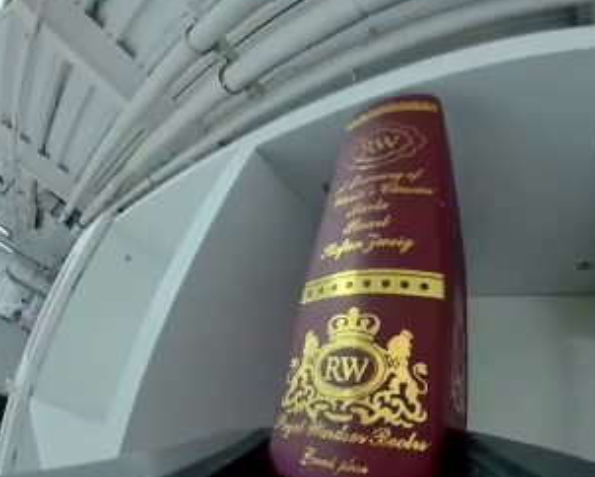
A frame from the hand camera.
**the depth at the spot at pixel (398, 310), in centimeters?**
The depth is 8.0 centimeters.

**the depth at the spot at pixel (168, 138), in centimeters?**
The depth is 126.4 centimeters.

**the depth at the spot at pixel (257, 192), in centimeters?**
The depth is 21.8 centimeters.

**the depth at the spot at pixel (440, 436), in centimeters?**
The depth is 6.1 centimeters.

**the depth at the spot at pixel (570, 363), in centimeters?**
The depth is 18.2 centimeters.

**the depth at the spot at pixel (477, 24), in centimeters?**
The depth is 54.3 centimeters.

